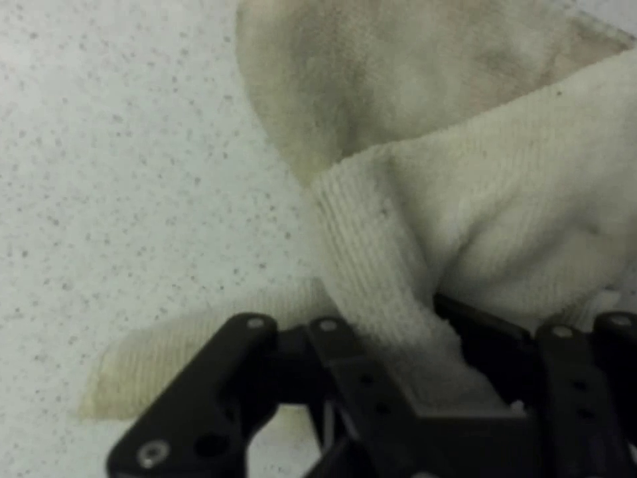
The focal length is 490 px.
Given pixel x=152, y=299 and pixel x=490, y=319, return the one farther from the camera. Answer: That would be pixel x=152, y=299.
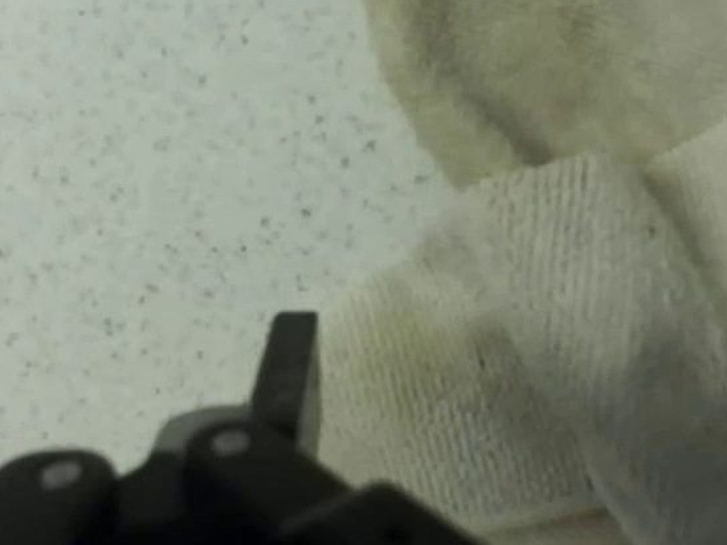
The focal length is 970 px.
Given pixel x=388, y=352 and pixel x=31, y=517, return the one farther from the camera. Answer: That would be pixel x=388, y=352.
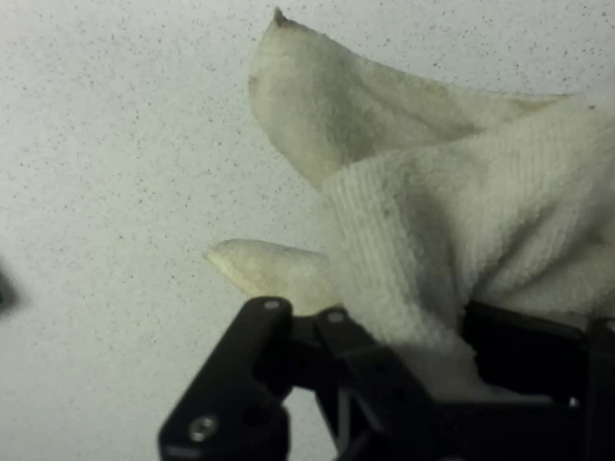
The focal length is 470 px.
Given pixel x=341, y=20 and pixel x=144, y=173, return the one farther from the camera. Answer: That would be pixel x=144, y=173.
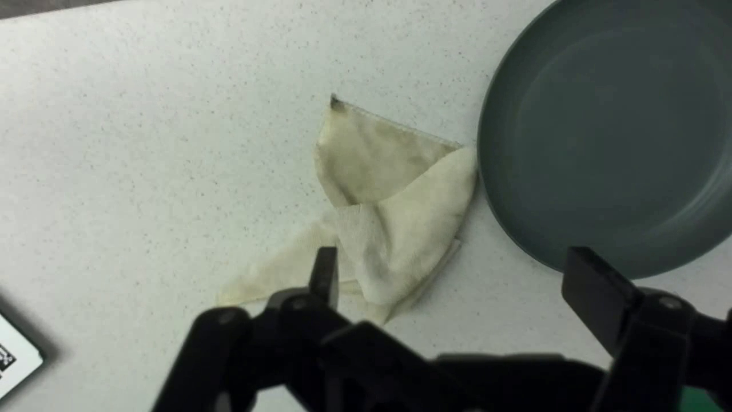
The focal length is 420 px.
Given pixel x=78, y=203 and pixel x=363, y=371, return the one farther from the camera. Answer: That would be pixel x=78, y=203.
